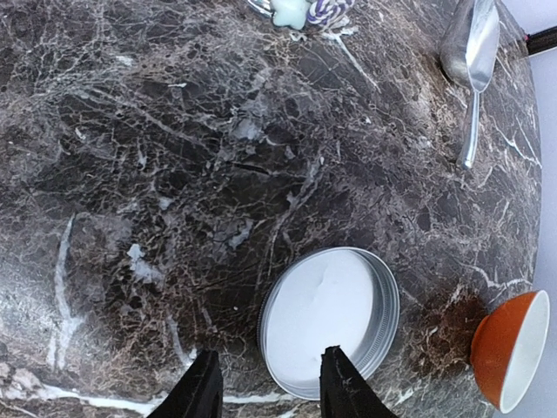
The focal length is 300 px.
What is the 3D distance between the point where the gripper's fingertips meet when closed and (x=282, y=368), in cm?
5.8

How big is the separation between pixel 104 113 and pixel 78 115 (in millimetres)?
12

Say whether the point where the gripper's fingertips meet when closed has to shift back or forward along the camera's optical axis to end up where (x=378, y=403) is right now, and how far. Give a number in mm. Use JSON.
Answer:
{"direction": "back", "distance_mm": 34}

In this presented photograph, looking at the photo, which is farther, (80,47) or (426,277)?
(426,277)

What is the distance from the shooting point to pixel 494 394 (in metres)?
0.161

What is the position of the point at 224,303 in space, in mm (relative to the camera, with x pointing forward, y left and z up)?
(132, 21, -43)

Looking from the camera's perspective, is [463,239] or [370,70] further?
[463,239]

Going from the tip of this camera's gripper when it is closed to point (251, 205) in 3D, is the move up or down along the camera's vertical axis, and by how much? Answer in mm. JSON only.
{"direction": "up", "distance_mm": 54}

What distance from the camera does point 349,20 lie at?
0.554 feet

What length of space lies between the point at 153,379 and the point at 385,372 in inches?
5.81

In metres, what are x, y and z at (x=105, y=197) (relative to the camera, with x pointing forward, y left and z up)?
(0.113, 0.070, 0.005)

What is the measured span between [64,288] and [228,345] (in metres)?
0.080

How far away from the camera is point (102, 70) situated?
0.368ft

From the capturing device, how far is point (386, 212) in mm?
172

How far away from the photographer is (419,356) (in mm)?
186

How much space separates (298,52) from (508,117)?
0.292 meters

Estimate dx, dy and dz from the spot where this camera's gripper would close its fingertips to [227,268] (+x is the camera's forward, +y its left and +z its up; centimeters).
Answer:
(4.0, 2.0, 2.5)

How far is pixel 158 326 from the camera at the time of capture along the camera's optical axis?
12.0cm

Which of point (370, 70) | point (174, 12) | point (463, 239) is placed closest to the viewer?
point (174, 12)

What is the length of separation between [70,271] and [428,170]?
22.2 centimetres

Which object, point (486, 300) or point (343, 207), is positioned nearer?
point (343, 207)

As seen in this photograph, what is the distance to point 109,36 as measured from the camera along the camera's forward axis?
113 millimetres

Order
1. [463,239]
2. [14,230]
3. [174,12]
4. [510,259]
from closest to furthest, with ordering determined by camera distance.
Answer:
[14,230]
[174,12]
[463,239]
[510,259]

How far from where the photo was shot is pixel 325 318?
0.153 metres

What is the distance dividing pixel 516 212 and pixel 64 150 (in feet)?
1.315

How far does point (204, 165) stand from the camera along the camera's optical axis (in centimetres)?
13.1

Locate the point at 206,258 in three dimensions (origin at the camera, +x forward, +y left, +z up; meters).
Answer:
(0.130, 0.028, -0.022)
